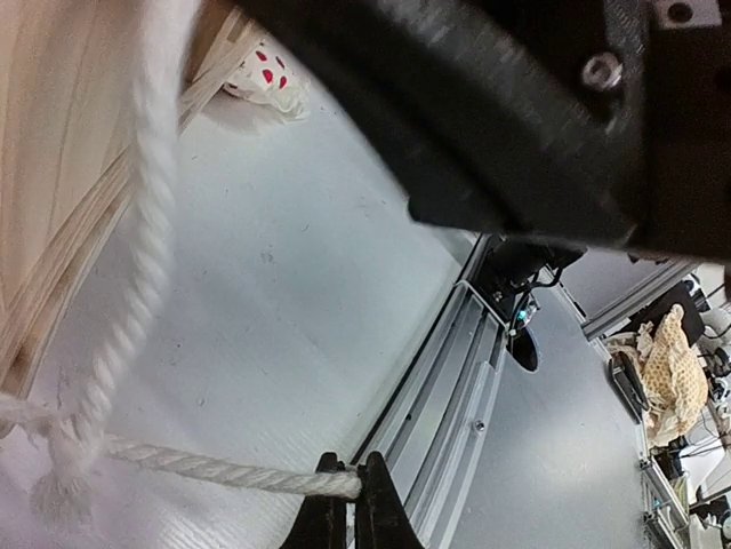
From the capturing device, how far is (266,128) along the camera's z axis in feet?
1.32

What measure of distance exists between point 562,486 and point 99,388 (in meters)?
0.43

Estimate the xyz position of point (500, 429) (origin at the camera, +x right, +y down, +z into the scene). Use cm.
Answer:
(13.5, 15.0, 32.6)

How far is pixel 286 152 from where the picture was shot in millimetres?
397

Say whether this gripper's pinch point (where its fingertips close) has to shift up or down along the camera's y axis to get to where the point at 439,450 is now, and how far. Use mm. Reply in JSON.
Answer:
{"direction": "down", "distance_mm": 83}

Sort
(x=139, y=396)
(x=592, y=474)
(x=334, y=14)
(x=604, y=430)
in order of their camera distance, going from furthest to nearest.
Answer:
(x=604, y=430), (x=592, y=474), (x=139, y=396), (x=334, y=14)

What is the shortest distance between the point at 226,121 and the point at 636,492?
0.78 meters

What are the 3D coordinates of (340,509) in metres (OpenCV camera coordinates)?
(-0.003, 0.049, 0.069)

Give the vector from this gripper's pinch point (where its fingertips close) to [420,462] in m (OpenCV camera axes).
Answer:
(0.047, 0.084, 0.157)

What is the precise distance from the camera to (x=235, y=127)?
367 mm

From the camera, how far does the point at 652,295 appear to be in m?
0.57

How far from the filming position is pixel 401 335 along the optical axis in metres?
0.34

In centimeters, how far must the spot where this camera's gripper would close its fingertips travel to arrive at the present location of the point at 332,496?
2.3

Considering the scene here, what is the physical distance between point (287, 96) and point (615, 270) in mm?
626

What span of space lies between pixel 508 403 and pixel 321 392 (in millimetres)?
215

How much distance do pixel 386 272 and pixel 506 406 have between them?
0.594 feet

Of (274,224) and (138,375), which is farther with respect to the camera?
(274,224)

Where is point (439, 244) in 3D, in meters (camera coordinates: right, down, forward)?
(0.105, -0.031, 0.488)

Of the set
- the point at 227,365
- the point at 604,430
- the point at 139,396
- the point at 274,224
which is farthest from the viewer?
the point at 604,430

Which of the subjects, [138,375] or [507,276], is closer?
[138,375]

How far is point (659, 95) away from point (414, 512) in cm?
25.7

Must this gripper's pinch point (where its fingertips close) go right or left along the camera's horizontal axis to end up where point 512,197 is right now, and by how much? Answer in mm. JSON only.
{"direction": "right", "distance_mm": 20}

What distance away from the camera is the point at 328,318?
295mm

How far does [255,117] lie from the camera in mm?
400

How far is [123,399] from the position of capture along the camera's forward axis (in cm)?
16.8

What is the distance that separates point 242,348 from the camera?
23.3 centimetres

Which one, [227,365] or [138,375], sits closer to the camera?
[138,375]
